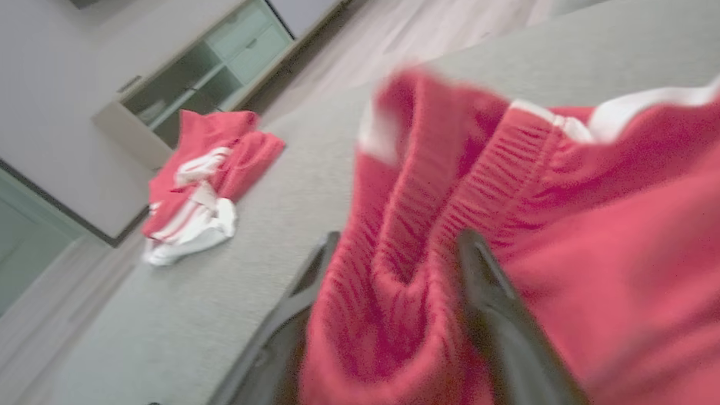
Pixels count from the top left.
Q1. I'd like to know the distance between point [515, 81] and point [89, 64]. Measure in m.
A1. 2.267

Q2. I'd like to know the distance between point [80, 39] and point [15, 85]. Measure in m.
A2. 0.355

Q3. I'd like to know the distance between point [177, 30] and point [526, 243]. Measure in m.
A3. 2.546

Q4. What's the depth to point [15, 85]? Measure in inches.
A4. 68.6

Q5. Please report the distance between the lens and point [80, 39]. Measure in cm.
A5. 190.1

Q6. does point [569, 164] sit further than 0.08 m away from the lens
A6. Yes.

